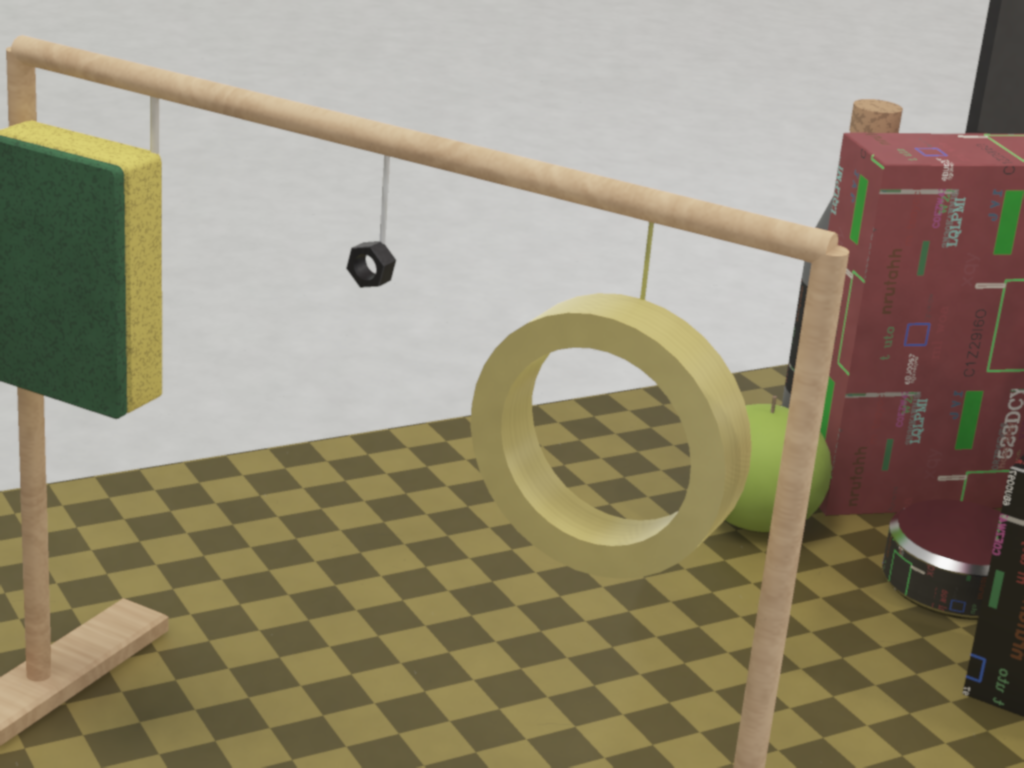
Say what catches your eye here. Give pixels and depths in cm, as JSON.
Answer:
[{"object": "can", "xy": [941, 555], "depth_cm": 103.3}, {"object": "sponge", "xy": [80, 268], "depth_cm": 75.8}]

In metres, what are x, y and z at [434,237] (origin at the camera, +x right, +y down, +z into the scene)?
(-0.145, -0.274, 3.500)

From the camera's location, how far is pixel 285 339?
301.0 centimetres

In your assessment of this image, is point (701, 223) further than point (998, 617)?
No

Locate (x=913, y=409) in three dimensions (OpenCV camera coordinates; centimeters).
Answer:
(24.1, 1.5, 112.2)

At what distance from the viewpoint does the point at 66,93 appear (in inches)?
163.72

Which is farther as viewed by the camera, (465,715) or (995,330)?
(995,330)

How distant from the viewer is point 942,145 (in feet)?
3.580

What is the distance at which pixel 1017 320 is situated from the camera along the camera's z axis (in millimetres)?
1112

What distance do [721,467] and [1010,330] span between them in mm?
521

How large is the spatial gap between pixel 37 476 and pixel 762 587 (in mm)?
353

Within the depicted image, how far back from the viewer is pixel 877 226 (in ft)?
3.489

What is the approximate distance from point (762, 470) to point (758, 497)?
16 mm

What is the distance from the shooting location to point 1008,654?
0.948 metres

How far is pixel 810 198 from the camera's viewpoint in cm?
389.6

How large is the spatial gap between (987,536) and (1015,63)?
44.7cm

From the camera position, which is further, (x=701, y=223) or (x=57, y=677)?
(x=57, y=677)

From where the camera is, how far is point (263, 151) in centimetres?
389.2
